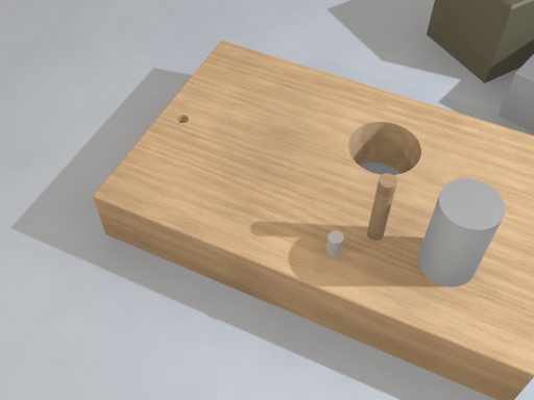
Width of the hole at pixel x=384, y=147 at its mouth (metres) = 0.038
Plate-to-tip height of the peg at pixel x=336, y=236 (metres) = 0.010
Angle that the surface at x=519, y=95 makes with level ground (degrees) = 90
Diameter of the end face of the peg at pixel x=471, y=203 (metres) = 0.026
